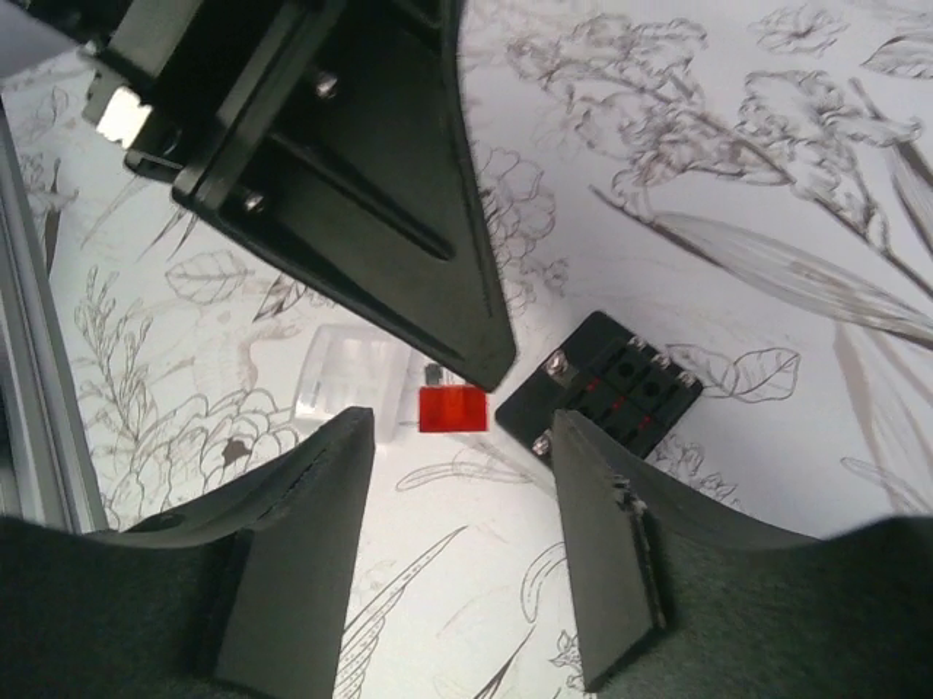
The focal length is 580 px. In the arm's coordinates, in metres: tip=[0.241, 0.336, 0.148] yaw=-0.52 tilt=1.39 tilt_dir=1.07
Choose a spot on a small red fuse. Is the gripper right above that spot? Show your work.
Small red fuse: pixel (449, 409)
Going straight down, the gripper lands at: (451, 429)
Error right in the picture ~ -0.001 m
Error up in the picture ~ 0.005 m
Picture right, in the arm's axes = (cos(yaw), sin(yaw)) = (cos(-0.52), sin(-0.52)) = (0.868, -0.497)
Picture up, in the arm's axes = (-sin(yaw), cos(yaw)) = (0.497, 0.868)
Move = error right * picture right + error up * picture up = -0.001 * (0.868, -0.497) + 0.005 * (0.497, 0.868) = (0.002, 0.005) m
Goal = tip + move = (0.241, 0.336) + (0.002, 0.005) = (0.243, 0.341) m
Length of the move = sqrt(0.002**2 + 0.005**2) = 0.005 m
Lined up (within 0.02 m)? 0.005 < 0.02, so yes
